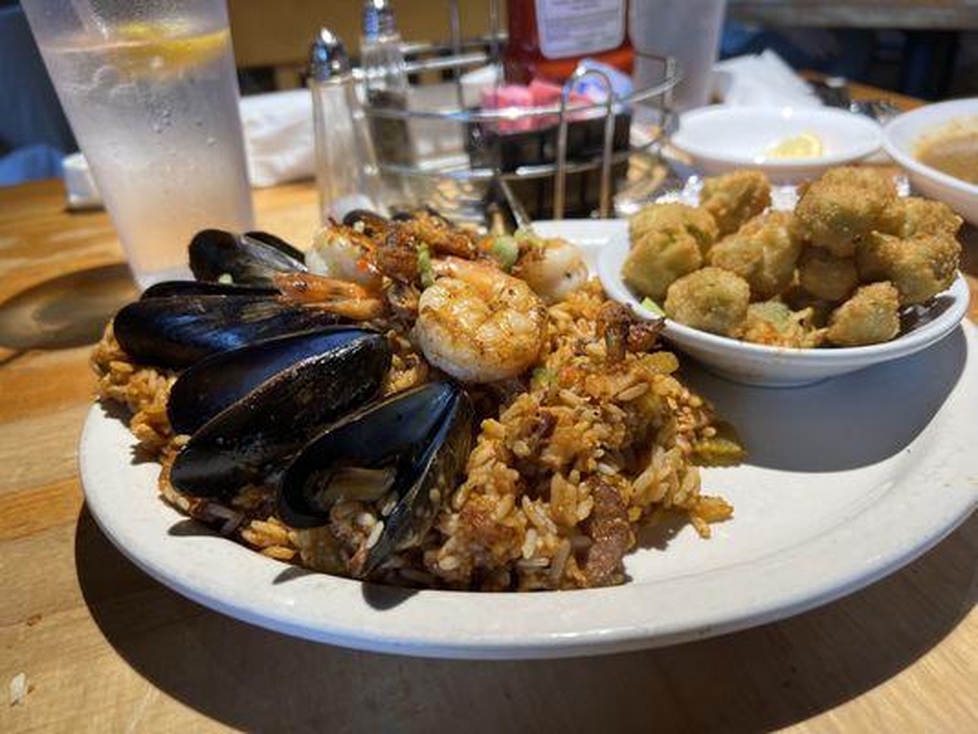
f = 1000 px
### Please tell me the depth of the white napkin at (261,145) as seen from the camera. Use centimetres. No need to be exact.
59 cm

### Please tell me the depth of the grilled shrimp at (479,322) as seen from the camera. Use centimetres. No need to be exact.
30 cm

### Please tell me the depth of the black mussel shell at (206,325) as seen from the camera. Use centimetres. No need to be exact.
32 cm

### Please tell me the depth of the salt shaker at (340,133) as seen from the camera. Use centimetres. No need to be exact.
53 cm

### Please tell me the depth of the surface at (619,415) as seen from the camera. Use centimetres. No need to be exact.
30 cm

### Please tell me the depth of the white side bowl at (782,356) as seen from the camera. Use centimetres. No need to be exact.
33 cm

